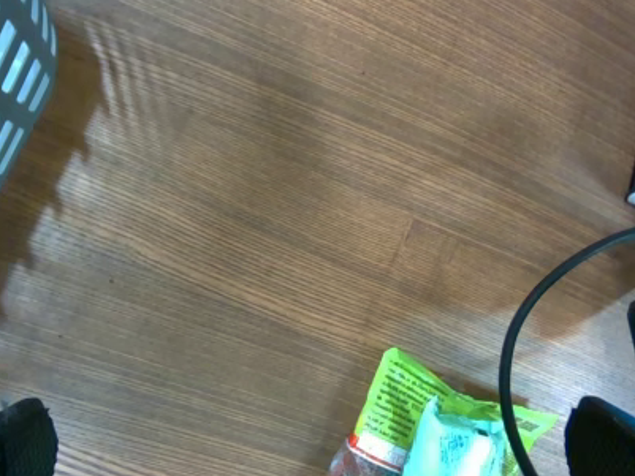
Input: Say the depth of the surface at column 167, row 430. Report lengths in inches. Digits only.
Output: 12.9
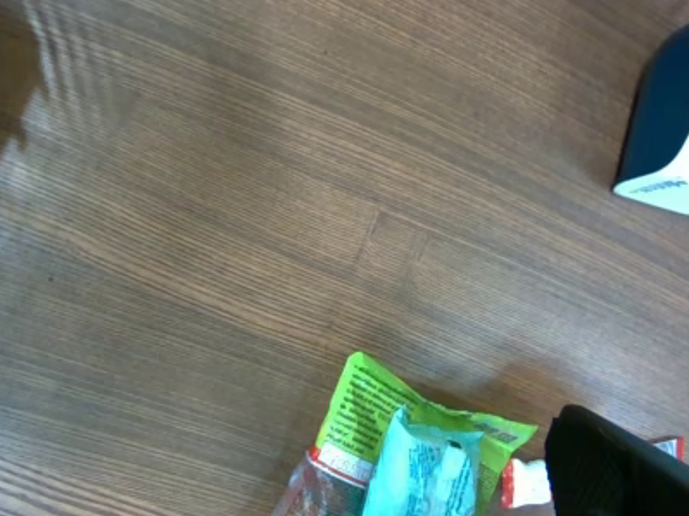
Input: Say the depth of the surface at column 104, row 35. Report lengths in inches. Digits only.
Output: 11.8
